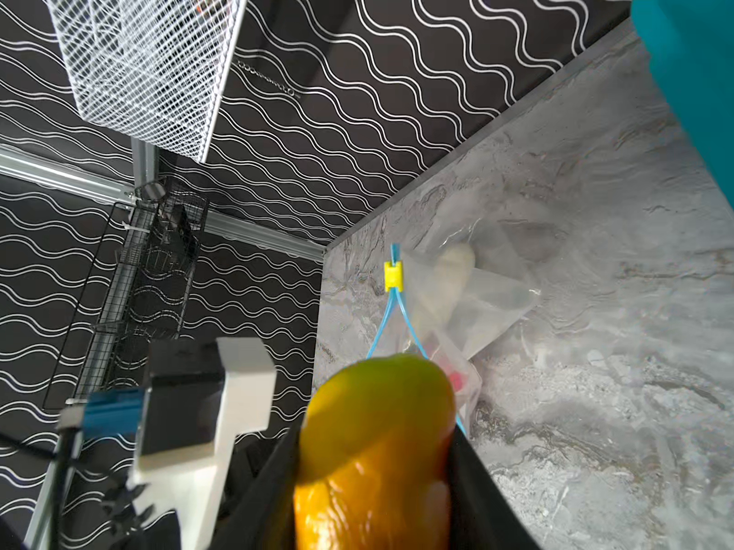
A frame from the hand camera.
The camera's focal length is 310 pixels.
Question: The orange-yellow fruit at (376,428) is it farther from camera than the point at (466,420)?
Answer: No.

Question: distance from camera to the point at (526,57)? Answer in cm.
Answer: 34.8 cm.

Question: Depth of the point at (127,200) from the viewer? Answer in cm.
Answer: 61.5 cm.

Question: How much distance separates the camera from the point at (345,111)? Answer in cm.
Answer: 44.1 cm.

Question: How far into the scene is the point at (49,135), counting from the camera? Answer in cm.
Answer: 51.1 cm.

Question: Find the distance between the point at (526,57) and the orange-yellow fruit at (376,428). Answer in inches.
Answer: 16.8 in.

